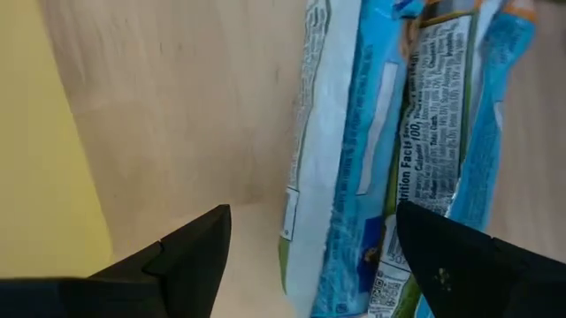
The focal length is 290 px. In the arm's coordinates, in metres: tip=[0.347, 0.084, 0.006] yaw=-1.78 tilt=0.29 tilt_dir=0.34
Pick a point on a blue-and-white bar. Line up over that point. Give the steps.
Blue-and-white bar: pixel (348, 168)
Where the gripper would land: (311, 211)
Error right in the image ≈ 0.013 m
Error up in the image ≈ 0.018 m
Image right, in the arm's axes = (cos(yaw), sin(yaw)) = (cos(-1.78), sin(-1.78)) = (-0.208, -0.978)
Image up, in the arm's axes = (-sin(yaw), cos(yaw)) = (0.978, -0.208)
Move = error right * image right + error up * image up = 0.013 * (-0.208, -0.978) + 0.018 * (0.978, -0.208) = (0.015, -0.016) m
Goal = tip + move = (0.347, 0.084) + (0.015, -0.016) = (0.362, 0.068) m
Length of the move = sqrt(0.015^2 + (-0.016)^2) = 0.022 m
Lined up before moving (within 0.02 m)? 0.022 >= 0.02, so no
